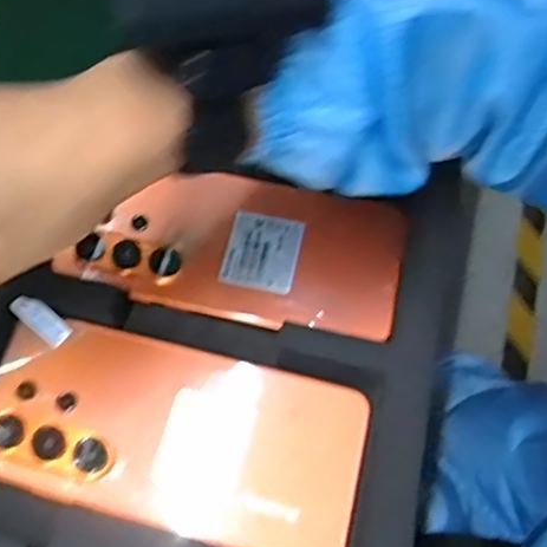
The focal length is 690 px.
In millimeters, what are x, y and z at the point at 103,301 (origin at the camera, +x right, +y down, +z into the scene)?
(-83, 14, 331)

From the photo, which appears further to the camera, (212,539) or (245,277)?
(245,277)

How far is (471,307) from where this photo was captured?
1.244 meters

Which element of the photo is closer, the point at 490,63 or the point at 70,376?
the point at 490,63

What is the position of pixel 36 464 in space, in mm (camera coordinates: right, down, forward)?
(-104, 84, 299)

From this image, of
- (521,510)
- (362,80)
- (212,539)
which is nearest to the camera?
(362,80)

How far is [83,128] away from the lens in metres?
0.217

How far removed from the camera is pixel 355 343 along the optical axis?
313 millimetres

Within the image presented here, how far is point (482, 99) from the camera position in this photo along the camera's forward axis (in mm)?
252

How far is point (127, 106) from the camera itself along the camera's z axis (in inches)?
8.63

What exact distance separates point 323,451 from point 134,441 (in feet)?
0.275

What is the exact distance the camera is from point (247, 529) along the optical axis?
29.0 centimetres

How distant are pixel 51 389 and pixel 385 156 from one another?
0.183 metres

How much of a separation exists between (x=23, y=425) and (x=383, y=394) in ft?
0.529

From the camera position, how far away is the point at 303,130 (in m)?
0.249

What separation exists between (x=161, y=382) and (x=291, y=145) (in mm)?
131

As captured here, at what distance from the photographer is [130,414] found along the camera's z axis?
31.1cm

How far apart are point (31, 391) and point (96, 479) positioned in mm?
52

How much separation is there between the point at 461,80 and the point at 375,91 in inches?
1.30

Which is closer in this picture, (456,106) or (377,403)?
(456,106)

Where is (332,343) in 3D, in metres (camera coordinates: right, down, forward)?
(0.027, 0.031, 0.314)

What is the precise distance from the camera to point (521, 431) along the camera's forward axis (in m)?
0.498

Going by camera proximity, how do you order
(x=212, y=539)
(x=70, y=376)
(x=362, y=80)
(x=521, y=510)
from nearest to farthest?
(x=362, y=80) → (x=212, y=539) → (x=70, y=376) → (x=521, y=510)
